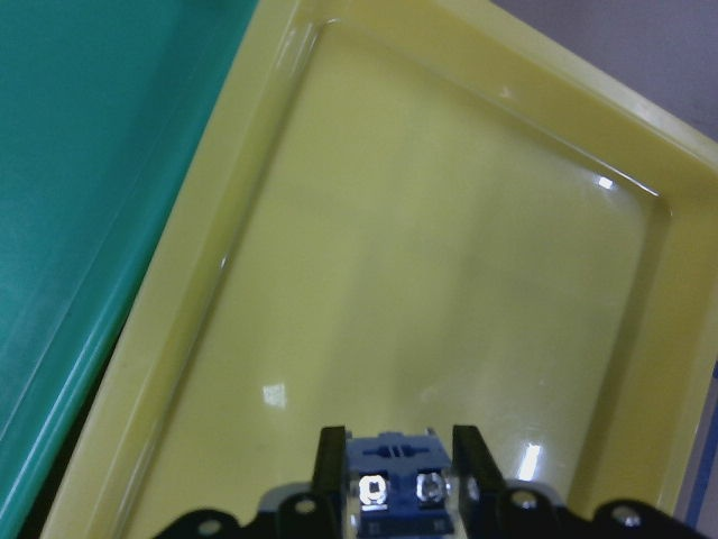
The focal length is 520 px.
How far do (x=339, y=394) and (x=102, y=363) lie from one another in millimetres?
97

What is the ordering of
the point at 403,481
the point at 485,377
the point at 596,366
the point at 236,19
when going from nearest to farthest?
the point at 403,481, the point at 236,19, the point at 485,377, the point at 596,366

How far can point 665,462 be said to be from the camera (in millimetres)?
253

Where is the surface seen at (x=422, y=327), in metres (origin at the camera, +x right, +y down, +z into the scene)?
(0.028, 0.027, 0.243)

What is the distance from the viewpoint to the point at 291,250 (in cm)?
22.4

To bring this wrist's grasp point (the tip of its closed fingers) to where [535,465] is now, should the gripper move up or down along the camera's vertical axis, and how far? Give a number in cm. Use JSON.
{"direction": "down", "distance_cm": 4.1}

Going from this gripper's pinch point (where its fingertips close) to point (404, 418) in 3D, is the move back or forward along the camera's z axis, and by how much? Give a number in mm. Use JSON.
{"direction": "forward", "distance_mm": 79}

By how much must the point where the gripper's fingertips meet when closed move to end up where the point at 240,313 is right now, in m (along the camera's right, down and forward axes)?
(-0.062, -0.039, 0.057)

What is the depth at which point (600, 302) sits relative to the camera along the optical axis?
274 mm

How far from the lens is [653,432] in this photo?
0.261 meters

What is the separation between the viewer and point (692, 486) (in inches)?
11.63

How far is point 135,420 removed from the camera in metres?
0.182

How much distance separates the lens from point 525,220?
0.261 m

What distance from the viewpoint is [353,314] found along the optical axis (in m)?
0.233

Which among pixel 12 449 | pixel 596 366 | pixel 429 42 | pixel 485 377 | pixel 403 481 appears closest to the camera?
pixel 403 481

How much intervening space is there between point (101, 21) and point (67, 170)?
0.060 meters

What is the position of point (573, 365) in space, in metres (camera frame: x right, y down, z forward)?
(0.109, 0.049, 0.269)

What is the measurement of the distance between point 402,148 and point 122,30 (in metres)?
0.124

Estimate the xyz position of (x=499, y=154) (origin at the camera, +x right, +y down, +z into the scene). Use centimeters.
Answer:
(6.8, -5.7, 25.6)

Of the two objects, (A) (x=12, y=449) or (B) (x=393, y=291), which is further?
(B) (x=393, y=291)

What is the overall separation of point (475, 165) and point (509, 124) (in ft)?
0.095

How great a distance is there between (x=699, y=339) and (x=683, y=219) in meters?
0.066

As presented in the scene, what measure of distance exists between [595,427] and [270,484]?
0.553ft

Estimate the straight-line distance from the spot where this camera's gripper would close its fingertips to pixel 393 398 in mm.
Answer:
78

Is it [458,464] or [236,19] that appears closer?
[458,464]

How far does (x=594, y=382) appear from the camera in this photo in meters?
0.273

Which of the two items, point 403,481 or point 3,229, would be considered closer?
point 403,481
